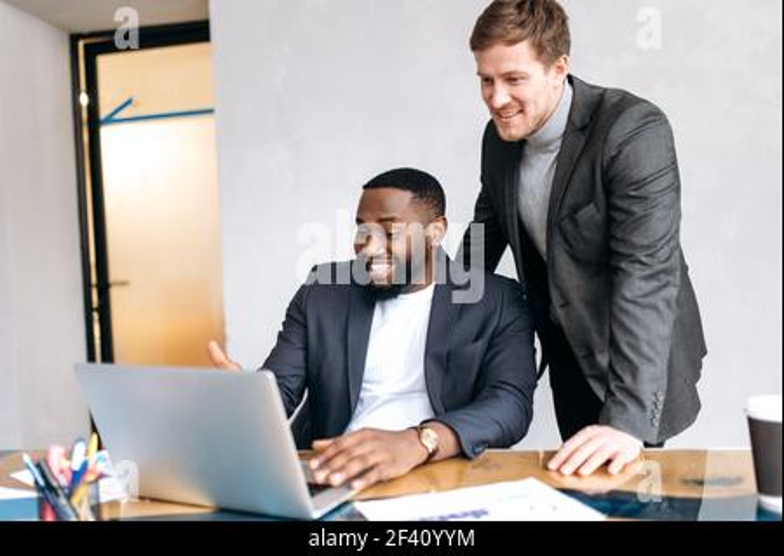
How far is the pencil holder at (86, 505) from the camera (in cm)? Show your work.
Endpoints: (37, 511), (101, 503)
True span ≈ 8.9 cm
Apparent span = sqrt((101 - 37)^2 + (511 - 503)^2) = 64 px
Focal length ≈ 840 px
Distance = focal length * true span / apparent span = 840 * 8.9 / 64 = 116.8 cm
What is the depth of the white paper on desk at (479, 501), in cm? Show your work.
Endpoints: (354, 507), (594, 509)
True span ≈ 35.4 cm
Apparent span = sqrt((594 - 354)^2 + (509 - 507)^2) = 240 px
Distance = focal length * true span / apparent span = 840 * 35.4 / 240 = 123.9 cm
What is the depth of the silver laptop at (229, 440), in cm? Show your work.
Endpoints: (75, 366), (350, 496)
True span ≈ 43.1 cm
Apparent span = sqrt((350 - 75)^2 + (496 - 366)^2) = 304 px
Distance = focal length * true span / apparent span = 840 * 43.1 / 304 = 119.1 cm
